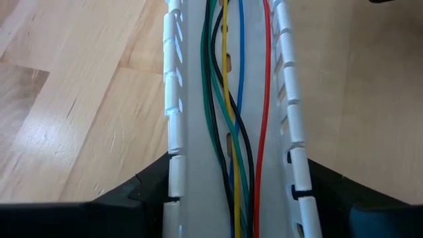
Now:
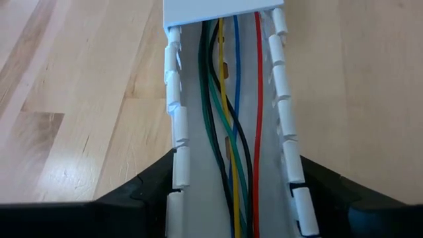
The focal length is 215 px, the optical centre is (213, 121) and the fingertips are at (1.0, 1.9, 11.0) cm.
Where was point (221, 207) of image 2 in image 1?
[221, 207]
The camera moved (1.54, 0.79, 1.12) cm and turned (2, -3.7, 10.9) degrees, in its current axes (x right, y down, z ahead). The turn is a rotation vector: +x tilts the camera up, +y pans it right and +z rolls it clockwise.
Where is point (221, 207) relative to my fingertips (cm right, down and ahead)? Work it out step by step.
Same point in image 1: (221, 207)
Lens distortion: small
Without the rotation = (221, 207) rotated by (-2, 3.7, -10.9) degrees = (252, 212)
Shift in x = 252 − 221 = 31 px
Pixels from centre = 252 − 213 = 39 px
Depth = (focal length × move right − pixels from centre × move ahead) / shift = (215 × 1.54 − 39 × 1.12) / 31 = (331.1 − 43.68) / 31 = 287.42 / 31 = 9.3 cm
Right of the camera = (x − centre x) × depth / focal length = (221 − 213) × 9.3 / 215 = 0.3 cm
Down from the camera = (y − centre y) × depth / focal length = (207 − 121) × 9.3 / 215 = 3.7 cm
Offset = (right, down, depth) − fingertips = (0.3, 3.7, 9.3) − (1.0, 1.9, 11.0) = (-0.7, 1.8, -1.7) cm
Between the fingers? maybe
